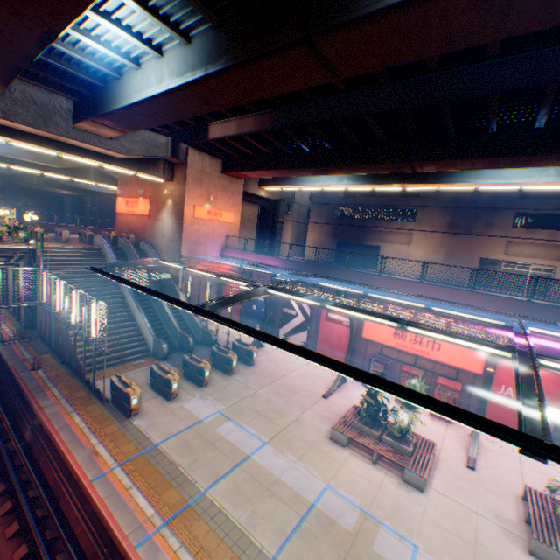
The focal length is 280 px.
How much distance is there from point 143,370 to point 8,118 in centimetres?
1520

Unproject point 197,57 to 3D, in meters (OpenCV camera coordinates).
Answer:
(-2.87, -7.74, 9.73)

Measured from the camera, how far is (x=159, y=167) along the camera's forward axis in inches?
893

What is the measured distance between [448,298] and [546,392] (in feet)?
19.5

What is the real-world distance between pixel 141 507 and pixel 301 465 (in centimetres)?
569

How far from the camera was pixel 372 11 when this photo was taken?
243 inches

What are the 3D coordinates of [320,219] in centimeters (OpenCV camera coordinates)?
(633, -945, 4353)

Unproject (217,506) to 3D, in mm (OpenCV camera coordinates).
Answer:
(-2028, 7333, 9078)

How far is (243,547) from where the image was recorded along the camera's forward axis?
798cm

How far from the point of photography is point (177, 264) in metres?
13.5

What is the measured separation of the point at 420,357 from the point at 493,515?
7900 millimetres

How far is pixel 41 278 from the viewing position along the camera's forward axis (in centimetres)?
1869

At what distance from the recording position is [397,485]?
422 inches

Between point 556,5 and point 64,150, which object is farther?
point 64,150

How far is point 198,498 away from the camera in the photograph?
926 cm

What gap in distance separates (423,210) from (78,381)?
37.7m

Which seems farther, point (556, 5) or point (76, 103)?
point (76, 103)

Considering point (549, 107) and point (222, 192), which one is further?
point (222, 192)

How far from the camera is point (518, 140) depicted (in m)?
13.2

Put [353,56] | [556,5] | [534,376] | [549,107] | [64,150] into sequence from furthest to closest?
[64,150], [549,107], [353,56], [556,5], [534,376]

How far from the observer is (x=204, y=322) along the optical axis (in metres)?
26.7

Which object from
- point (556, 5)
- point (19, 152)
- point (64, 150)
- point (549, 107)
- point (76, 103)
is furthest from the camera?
point (19, 152)

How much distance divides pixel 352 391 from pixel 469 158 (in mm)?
14401
